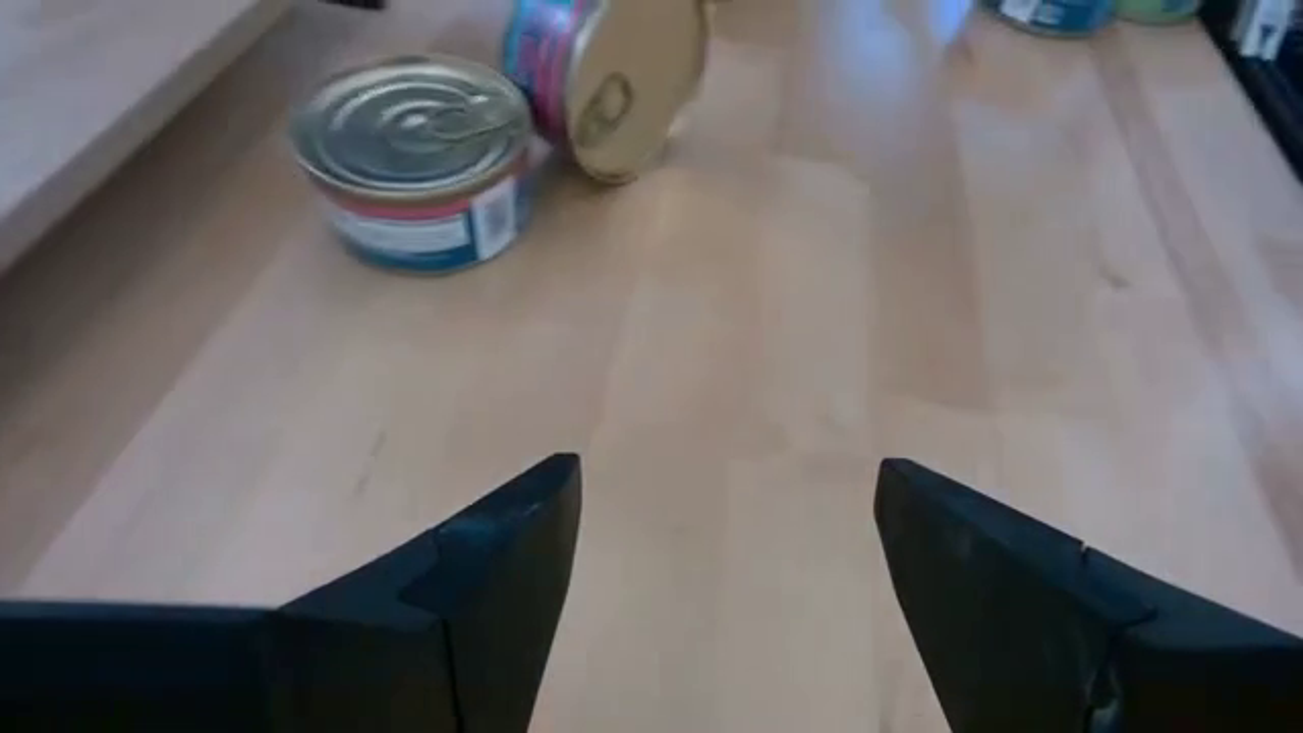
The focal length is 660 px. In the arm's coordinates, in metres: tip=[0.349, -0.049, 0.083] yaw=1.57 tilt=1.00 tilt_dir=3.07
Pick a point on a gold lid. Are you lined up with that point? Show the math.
Gold lid: at (617, 82)
Spot straight below the gripper: (662, 637)
Gap right in the picture ≈ -0.022 m
Gap up in the picture ≈ 0.193 m
Picture right, in the arm's axes = (cos(yaw), sin(yaw)) = (cos(1.57), sin(1.57)) = (0.001, 1.000)
Picture up, in the arm's axes = (-sin(yaw), cos(yaw)) = (-1.000, 0.001)
Move = gap right · picture right + gap up · picture up = -0.022 · (0.001, 1.000) + 0.193 · (-1.000, 0.001) = (-0.193, -0.022) m
Target = tip + move = (0.349, -0.049) + (-0.193, -0.022) = (0.156, -0.071) m
Length of the move = √((-0.193)² + (-0.022)²) = 0.194 m
Lined up (within 0.02 m)? 0.194 ≥ 0.02, so no
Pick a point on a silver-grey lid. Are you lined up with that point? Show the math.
Silver-grey lid: at (414, 157)
Spot straight below the gripper: (662, 637)
Gap right in the picture ≈ -0.090 m
Gap up in the picture ≈ 0.145 m
Picture right, in the arm's axes = (cos(yaw), sin(yaw)) = (cos(1.57), sin(1.57)) = (0.001, 1.000)
Picture up, in the arm's axes = (-sin(yaw), cos(yaw)) = (-1.000, 0.001)
Move = gap right · picture right + gap up · picture up = -0.090 · (0.001, 1.000) + 0.145 · (-1.000, 0.001) = (-0.145, -0.090) m
Target = tip + move = (0.349, -0.049) + (-0.145, -0.090) = (0.204, -0.139) m
Length of the move = √((-0.145)² + (-0.090)²) = 0.171 m
Lined up (within 0.02 m)? 0.171 ≥ 0.02, so no
